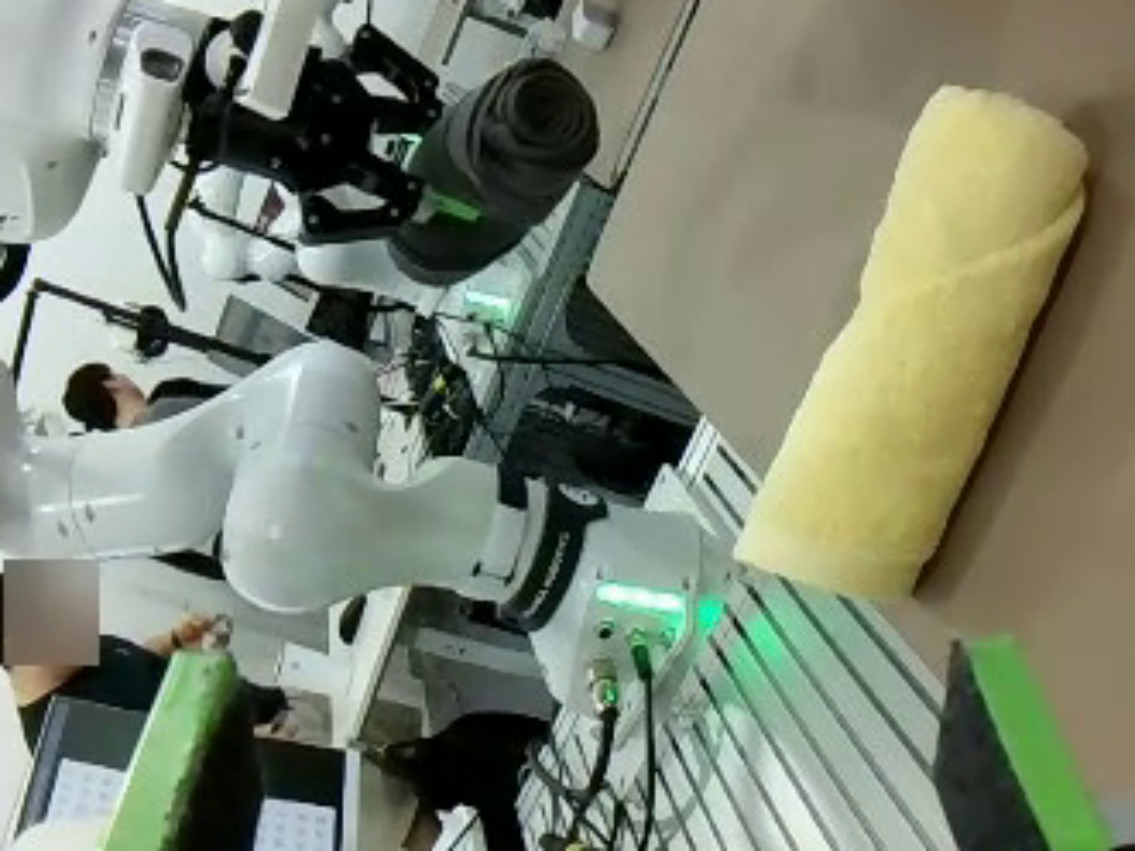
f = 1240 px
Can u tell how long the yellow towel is around 8.4 inches
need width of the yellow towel around 2.7 inches
